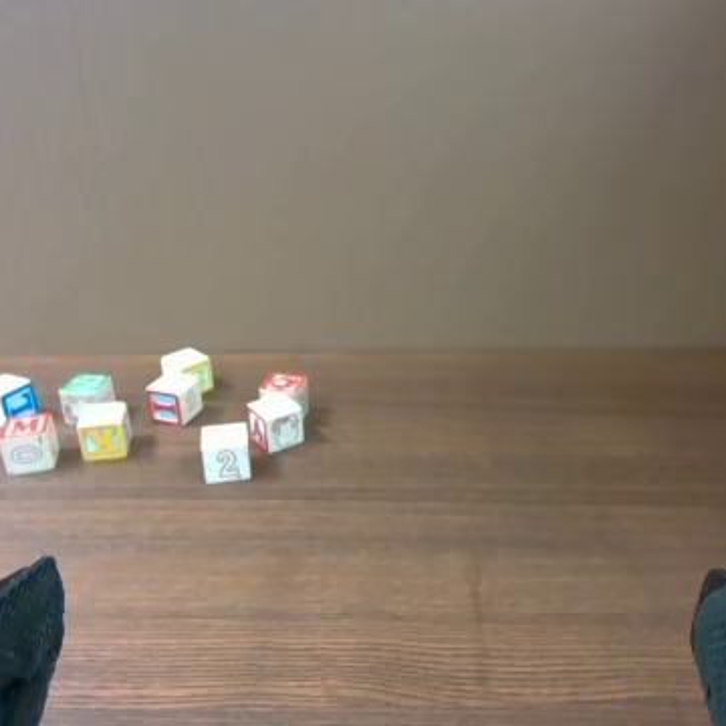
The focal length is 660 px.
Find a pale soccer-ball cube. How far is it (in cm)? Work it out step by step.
Position in the image: (29, 432)
Opposite edges: (24, 417), (33, 472)
Span in the image = √((33 - 24)² + (472 - 417)²) = 56 px
Actual span ≈ 3.9 cm
Depth = focal length × actual span / span in the image = 660 × 3.9 / 56 = 46.0 cm
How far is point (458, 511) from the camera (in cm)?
41.1
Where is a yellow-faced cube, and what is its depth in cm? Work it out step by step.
Position in the image: (105, 416)
Opposite edges: (103, 402), (103, 458)
Span in the image = 458 - 402 = 56 px
Actual span ≈ 4.0 cm
Depth = focal length × actual span / span in the image = 660 × 4.0 / 56 = 47.1 cm
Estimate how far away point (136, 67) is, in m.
0.527
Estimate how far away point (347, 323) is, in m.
0.628
